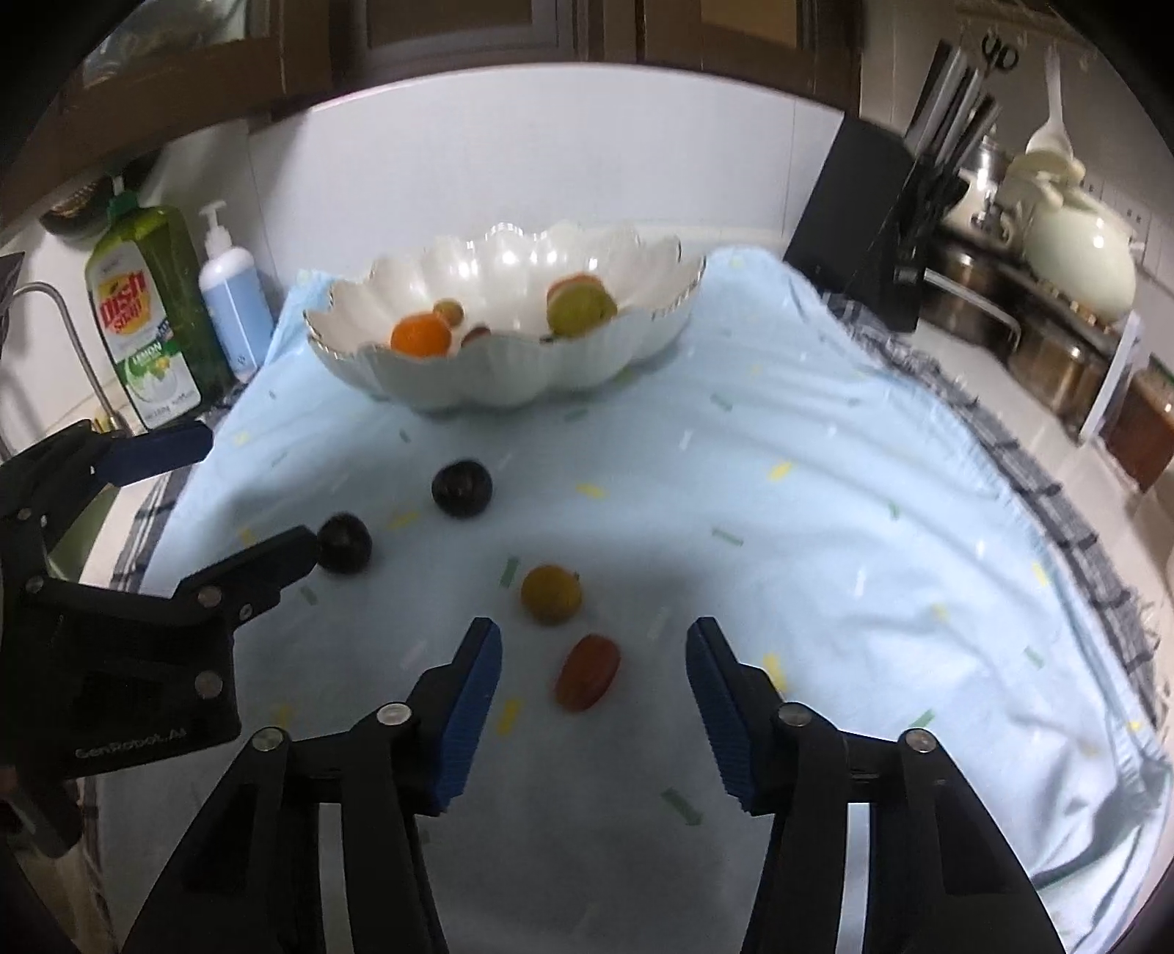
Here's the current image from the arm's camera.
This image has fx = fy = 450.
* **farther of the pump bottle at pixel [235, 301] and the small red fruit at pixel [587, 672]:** pump bottle
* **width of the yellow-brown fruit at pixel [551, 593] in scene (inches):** 0.9
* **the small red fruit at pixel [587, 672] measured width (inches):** 0.7
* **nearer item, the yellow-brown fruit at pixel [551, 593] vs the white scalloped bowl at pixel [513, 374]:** yellow-brown fruit
